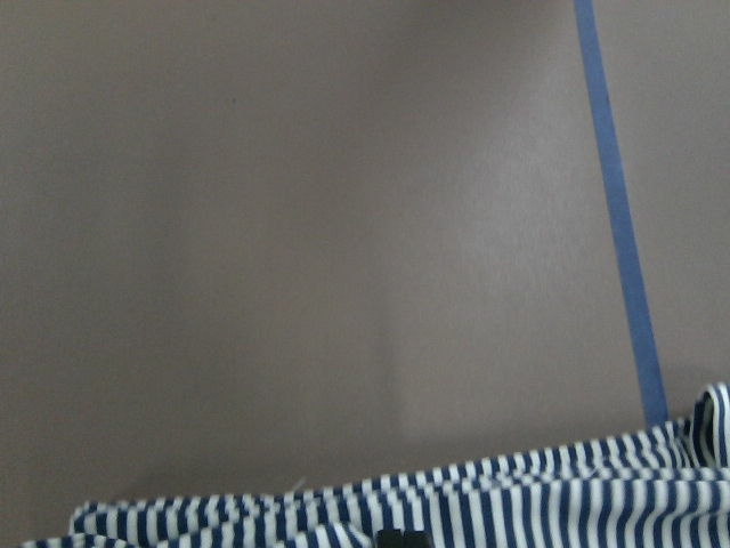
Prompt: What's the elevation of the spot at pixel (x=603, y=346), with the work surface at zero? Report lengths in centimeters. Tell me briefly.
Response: Its height is 0.0cm.

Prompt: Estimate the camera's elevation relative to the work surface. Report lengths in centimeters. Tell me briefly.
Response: It's 20.4cm up.

